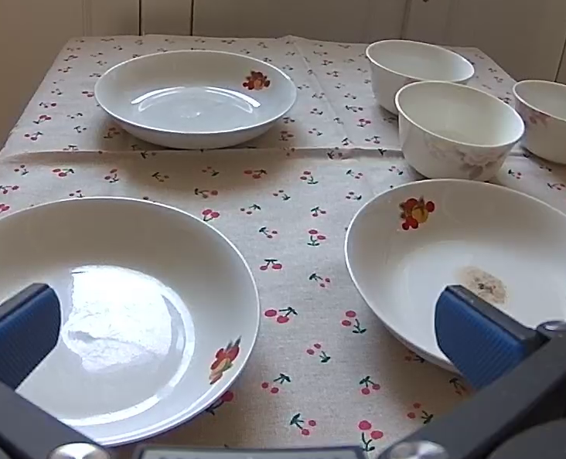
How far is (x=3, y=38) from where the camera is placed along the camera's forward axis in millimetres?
856

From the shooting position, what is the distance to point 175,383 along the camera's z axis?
0.911 feet

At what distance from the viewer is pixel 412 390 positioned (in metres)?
0.29

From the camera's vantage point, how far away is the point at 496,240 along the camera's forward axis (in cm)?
38.4

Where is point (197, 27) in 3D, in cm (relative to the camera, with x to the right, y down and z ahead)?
(-14.2, -33.6, 91.3)

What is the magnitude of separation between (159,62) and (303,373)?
37.4 cm

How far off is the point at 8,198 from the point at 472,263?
329 millimetres

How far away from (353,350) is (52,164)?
0.28 metres

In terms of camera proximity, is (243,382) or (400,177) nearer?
(243,382)

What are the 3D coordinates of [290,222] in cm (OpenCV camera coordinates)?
(0.5, -0.5, 40.2)

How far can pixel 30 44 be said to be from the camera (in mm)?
874

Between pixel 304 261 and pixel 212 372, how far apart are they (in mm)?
117

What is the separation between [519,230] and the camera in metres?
0.38

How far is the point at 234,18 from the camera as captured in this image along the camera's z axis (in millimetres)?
915

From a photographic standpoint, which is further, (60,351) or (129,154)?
(129,154)

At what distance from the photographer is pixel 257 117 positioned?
1.712 feet

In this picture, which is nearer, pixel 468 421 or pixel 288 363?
pixel 468 421
